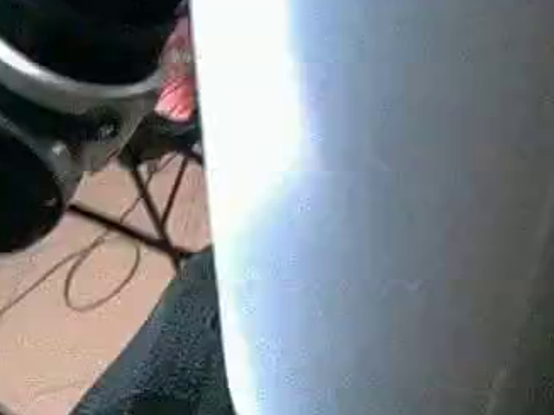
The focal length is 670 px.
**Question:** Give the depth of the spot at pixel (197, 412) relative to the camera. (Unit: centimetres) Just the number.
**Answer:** 7.1

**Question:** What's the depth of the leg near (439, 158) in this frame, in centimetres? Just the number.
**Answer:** 4.4

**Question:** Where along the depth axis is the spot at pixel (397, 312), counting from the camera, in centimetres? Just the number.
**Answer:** 5.1

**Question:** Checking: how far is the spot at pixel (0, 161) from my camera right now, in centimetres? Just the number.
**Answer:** 25.4

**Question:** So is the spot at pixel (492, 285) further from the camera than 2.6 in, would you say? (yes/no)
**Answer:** No

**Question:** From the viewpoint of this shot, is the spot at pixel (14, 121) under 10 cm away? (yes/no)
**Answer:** No

